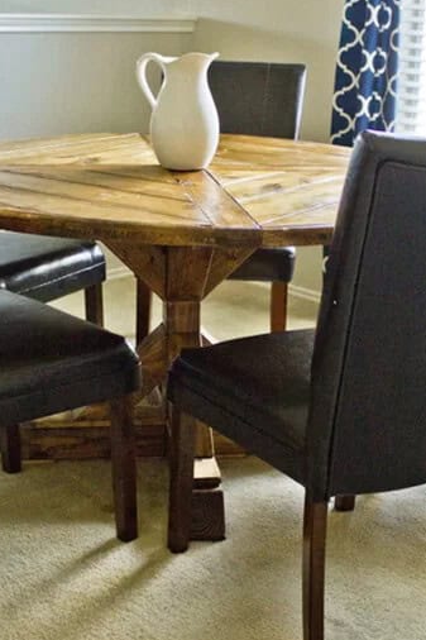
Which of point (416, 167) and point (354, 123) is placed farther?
point (354, 123)

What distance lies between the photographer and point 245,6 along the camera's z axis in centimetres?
372

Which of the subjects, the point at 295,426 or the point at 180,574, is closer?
the point at 295,426

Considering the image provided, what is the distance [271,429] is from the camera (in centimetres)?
161

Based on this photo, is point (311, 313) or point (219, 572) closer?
point (219, 572)

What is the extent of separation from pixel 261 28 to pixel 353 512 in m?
2.18

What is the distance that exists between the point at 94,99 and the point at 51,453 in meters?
1.85

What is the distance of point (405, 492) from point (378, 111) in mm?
1508

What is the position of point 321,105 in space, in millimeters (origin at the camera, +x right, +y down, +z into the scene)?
(412, -813, 3581)

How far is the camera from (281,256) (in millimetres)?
2664

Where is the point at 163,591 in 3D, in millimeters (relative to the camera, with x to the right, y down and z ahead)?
(-96, 526, 1873)

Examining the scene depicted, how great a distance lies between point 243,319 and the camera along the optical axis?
11.2 feet

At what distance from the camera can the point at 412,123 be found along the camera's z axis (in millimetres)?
3414

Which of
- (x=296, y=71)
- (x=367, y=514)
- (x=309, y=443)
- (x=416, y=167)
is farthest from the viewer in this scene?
(x=296, y=71)

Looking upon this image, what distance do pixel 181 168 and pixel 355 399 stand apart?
0.87 m

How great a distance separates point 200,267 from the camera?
6.65 feet

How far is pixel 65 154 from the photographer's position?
92.7 inches

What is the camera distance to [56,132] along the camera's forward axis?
12.0 ft

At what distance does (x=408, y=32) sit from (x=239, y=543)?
204 cm

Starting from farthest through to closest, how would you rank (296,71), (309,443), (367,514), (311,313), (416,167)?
1. (311,313)
2. (296,71)
3. (367,514)
4. (309,443)
5. (416,167)

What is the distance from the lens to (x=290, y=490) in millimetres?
2295

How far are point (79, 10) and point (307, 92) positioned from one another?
142 centimetres

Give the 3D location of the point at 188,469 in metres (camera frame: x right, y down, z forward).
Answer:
(-0.05, 0.30, 1.92)
